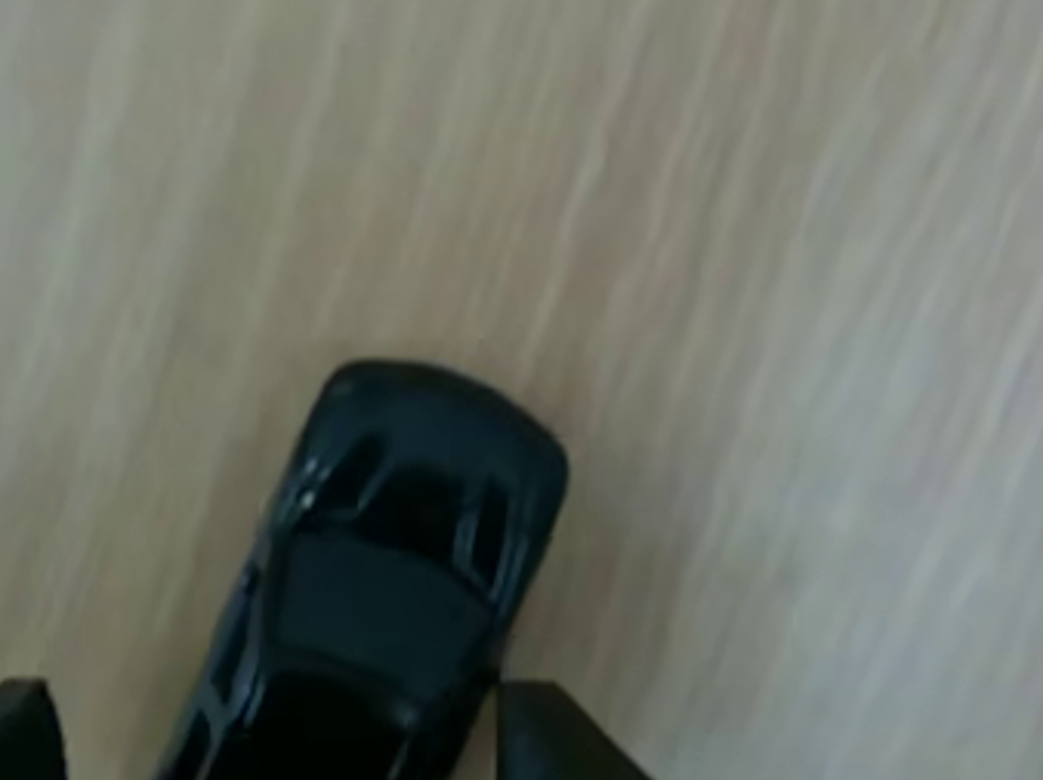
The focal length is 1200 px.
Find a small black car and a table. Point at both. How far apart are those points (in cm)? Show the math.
Small black car: at (347, 698), depth ≈ 12.0 cm
Table: at (810, 115), depth ≈ 13.0 cm
Gap across the image ≈ 7.9 cm
Depth gap = 13.0 − 12.0 = 1.0 cm
Total distance = √(gap across the image² + depth gap²) = √(7.9² + 1.0²) = 8.0 cm
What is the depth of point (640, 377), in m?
0.132
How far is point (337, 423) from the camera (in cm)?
12.3
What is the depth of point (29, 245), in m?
0.132
